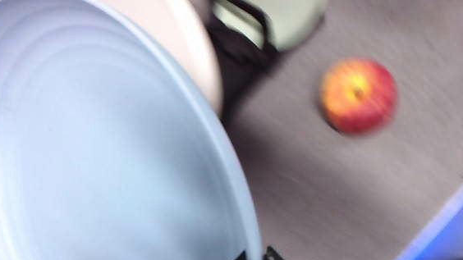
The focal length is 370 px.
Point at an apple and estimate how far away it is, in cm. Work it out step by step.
Location: (359, 96)
Edge pixels: (357, 59), (357, 134)
Apparent size = 134 - 59 = 75 px
Actual size: about 7.4 cm
Distance = focal length * actual size / apparent size = 370 * 7.4 / 75 = 36.5 cm
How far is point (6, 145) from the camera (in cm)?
19.6
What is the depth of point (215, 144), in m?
0.11
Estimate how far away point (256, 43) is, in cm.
43.4
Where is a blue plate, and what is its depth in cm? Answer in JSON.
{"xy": [106, 175], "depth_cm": 17.2}
